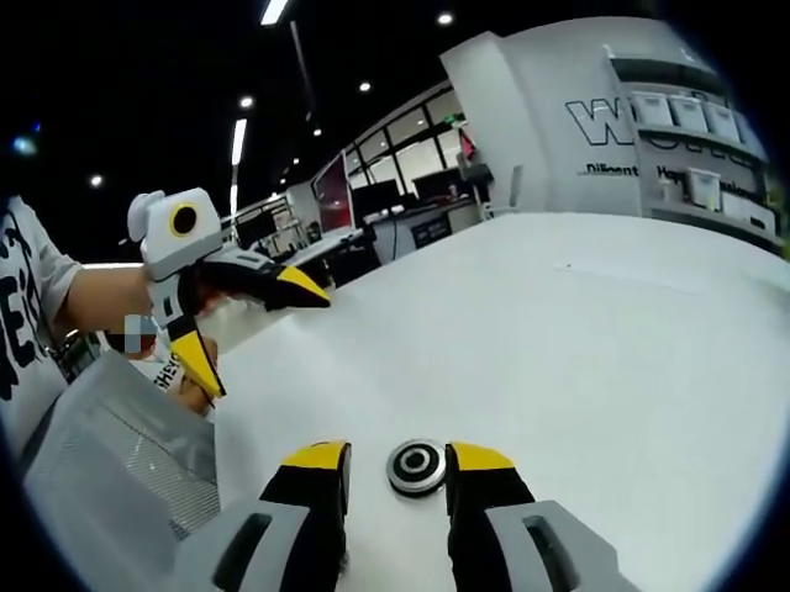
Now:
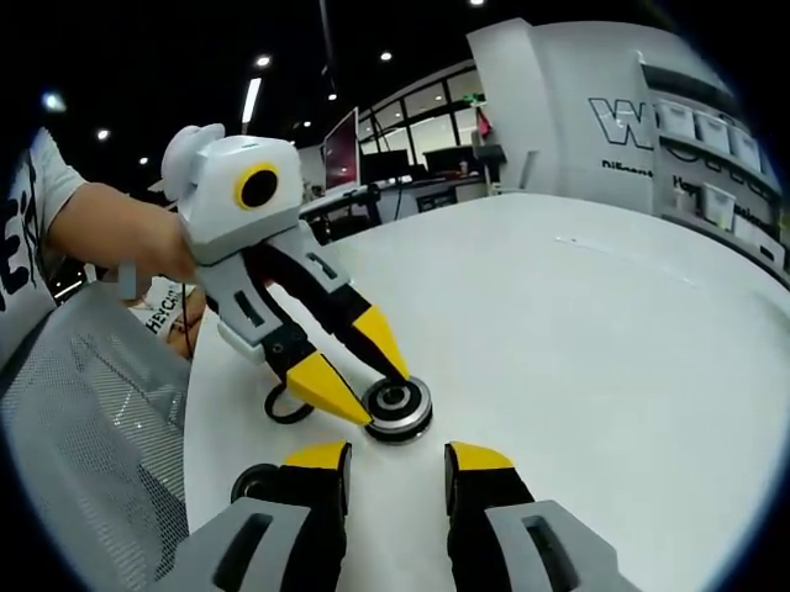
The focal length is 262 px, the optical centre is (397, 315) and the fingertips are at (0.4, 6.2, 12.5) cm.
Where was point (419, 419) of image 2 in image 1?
[437, 479]
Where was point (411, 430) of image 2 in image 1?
[431, 488]
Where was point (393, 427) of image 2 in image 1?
[415, 487]
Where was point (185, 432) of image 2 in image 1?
[217, 481]
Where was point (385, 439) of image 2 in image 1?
[408, 495]
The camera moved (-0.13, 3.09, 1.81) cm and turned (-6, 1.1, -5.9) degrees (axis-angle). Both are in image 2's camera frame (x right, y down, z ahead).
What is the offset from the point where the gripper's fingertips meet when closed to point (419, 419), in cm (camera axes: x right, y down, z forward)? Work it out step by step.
Same point in image 1: (437, 479)
Lens distortion: too large to triangulate
Estimated depth ≈ 13.4 cm
Right of the camera ≈ 1.2 cm
Down from the camera ≈ 5.7 cm
From the fingertips = (right, down, depth) − fingertips = (1.2, 5.7, 13.4) − (0.4, 6.2, 12.5) = (0.8, -0.5, 0.9) cm
If I closed now, would that point be between the fingertips? maybe
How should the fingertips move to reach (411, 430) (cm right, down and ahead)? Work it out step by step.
Same point in image 1: (431, 488)
Lens distortion: too large to triangulate
Estimated depth ≈ 13.3 cm
Right of the camera ≈ 0.8 cm
Down from the camera ≈ 6.3 cm
From the fingertips = (right, down, depth) − fingertips = (0.8, 6.3, 13.3) − (0.4, 6.2, 12.5) = (0.4, 0.1, 0.8) cm
If I closed now, would that point be between the fingertips? maybe
